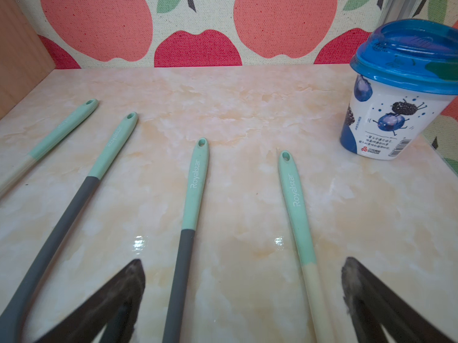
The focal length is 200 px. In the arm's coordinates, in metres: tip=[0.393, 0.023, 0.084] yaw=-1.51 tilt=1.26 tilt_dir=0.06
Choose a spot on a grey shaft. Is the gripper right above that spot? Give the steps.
Grey shaft: pixel (183, 262)
Spot straight below the gripper: (241, 308)
Error right in the picture ~ -0.045 m
Error up in the picture ~ 0.025 m
Picture right, in the arm's axes = (cos(yaw), sin(yaw)) = (cos(-1.51), sin(-1.51)) = (0.061, -0.998)
Picture up, in the arm's axes = (-sin(yaw), cos(yaw)) = (0.998, 0.061)
Move = error right * picture right + error up * picture up = -0.045 * (0.061, -0.998) + 0.025 * (0.998, 0.061) = (0.022, 0.046) m
New position = tip + move = (0.393, 0.023) + (0.022, 0.046) = (0.415, 0.069) m
Distance to move = sqrt(0.022**2 + 0.046**2) = 0.051 m
Lined up (within 0.02 m)? 0.051 >= 0.02, so no
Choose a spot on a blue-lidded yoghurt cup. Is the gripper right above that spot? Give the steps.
Blue-lidded yoghurt cup: pixel (405, 89)
Spot straight below the gripper: (241, 308)
Error right in the picture ~ 0.138 m
Error up in the picture ~ 0.130 m
Picture right, in the arm's axes = (cos(yaw), sin(yaw)) = (cos(-1.51), sin(-1.51)) = (0.061, -0.998)
Picture up, in the arm's axes = (-sin(yaw), cos(yaw)) = (0.998, 0.061)
Move = error right * picture right + error up * picture up = 0.138 * (0.061, -0.998) + 0.130 * (0.998, 0.061) = (0.138, -0.130) m
New position = tip + move = (0.393, 0.023) + (0.138, -0.130) = (0.531, -0.107) m
Distance to move = sqrt(0.138**2 + (-0.130)**2) = 0.190 m
Lined up (within 0.02 m)? 0.190 >= 0.02, so no
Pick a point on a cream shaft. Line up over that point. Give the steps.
Cream shaft: pixel (310, 278)
Spot straight below the gripper: (241, 308)
Error right in the picture ~ 0.050 m
Error up in the picture ~ 0.017 m
Picture right, in the arm's axes = (cos(yaw), sin(yaw)) = (cos(-1.51), sin(-1.51)) = (0.061, -0.998)
Picture up, in the arm's axes = (-sin(yaw), cos(yaw)) = (0.998, 0.061)
Move = error right * picture right + error up * picture up = 0.050 * (0.061, -0.998) + 0.017 * (0.998, 0.061) = (0.020, -0.049) m
New position = tip + move = (0.393, 0.023) + (0.020, -0.049) = (0.413, -0.026) m
Distance to move = sqrt(0.020**2 + (-0.049)**2) = 0.053 m
Lined up before moving (within 0.02 m)? 0.053 >= 0.02, so no
